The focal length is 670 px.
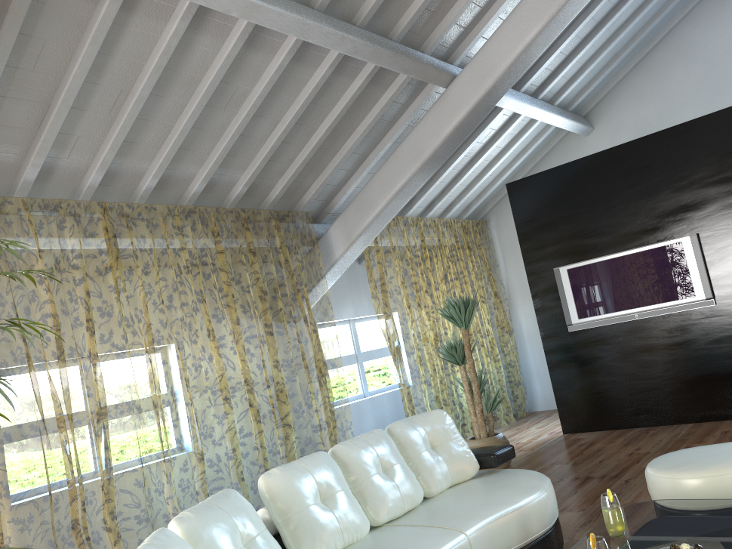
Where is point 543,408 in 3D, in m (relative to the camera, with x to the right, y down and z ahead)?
(2.28, 1.72, 8.56)

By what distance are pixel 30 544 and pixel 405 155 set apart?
6548mm

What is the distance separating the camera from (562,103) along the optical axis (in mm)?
7592

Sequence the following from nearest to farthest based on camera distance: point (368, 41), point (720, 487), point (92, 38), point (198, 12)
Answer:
point (720, 487) < point (92, 38) < point (198, 12) < point (368, 41)

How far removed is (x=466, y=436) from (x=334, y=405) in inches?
113

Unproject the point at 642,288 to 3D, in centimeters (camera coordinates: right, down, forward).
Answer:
(252, 13, 608)

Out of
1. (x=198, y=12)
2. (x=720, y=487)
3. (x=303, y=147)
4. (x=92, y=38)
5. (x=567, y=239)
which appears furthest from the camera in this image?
(x=567, y=239)

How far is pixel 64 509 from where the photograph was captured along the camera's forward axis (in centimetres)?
835

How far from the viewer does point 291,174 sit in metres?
5.70

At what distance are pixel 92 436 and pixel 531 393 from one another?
5.79m

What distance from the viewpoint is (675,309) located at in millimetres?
5929

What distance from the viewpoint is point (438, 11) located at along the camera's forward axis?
5.10 meters

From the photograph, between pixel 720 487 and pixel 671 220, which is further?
pixel 671 220

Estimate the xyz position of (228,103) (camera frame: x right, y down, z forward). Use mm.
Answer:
(-962, -1192, 4690)

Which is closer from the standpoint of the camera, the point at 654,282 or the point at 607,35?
the point at 654,282

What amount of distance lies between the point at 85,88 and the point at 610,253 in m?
4.69

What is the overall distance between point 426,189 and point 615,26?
8.27 feet

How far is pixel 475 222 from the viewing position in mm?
15496

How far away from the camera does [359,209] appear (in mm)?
6108

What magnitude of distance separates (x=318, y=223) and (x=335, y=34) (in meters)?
2.59

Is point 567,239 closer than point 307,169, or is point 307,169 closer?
point 307,169

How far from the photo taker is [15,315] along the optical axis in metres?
8.97

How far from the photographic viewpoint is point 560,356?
21.8 feet
